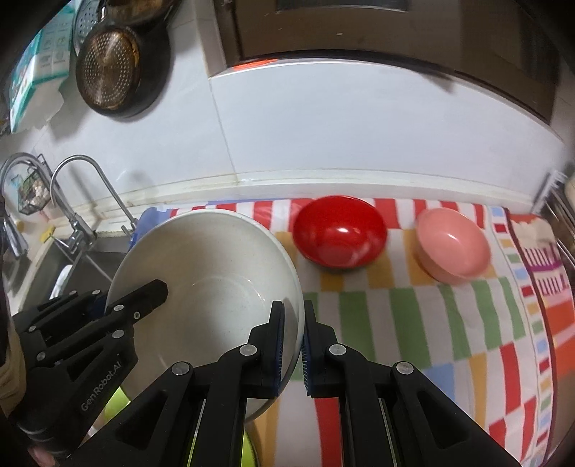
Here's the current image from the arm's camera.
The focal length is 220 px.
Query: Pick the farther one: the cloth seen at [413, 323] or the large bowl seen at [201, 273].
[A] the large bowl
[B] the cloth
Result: B
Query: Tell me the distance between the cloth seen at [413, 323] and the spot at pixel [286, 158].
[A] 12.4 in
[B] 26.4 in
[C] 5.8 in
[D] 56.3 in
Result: A
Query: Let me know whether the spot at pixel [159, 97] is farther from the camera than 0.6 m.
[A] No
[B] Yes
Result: A
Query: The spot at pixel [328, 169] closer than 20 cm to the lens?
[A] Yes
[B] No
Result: B
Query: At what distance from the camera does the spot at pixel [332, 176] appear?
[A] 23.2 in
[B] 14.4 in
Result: B
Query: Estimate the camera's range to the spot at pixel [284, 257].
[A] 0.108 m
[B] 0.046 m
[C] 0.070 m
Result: A
